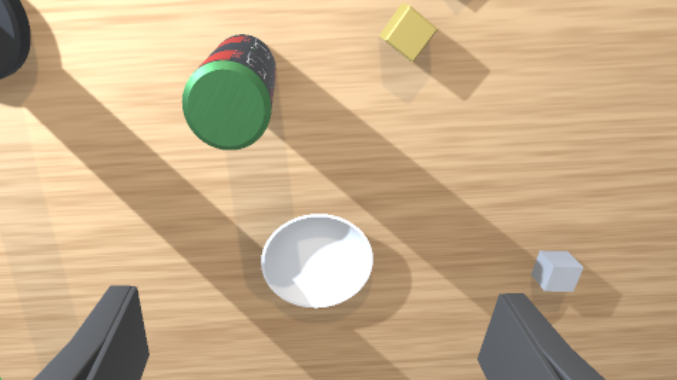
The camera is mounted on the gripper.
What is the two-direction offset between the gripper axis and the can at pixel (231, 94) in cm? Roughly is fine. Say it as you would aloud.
four centimetres left / two centimetres up

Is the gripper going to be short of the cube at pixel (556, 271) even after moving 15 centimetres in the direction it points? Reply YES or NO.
YES

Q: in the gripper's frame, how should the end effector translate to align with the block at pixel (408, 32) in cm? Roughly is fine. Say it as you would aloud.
eight centimetres right / four centimetres up

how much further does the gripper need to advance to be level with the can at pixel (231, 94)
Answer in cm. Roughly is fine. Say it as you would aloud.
eighteen centimetres

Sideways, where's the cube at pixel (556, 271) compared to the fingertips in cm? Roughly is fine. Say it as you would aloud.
twenty-six centimetres right

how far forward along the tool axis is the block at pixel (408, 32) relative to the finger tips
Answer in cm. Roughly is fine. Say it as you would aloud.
twenty-eight centimetres

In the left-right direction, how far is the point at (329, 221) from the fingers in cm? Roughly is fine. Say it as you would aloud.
three centimetres right

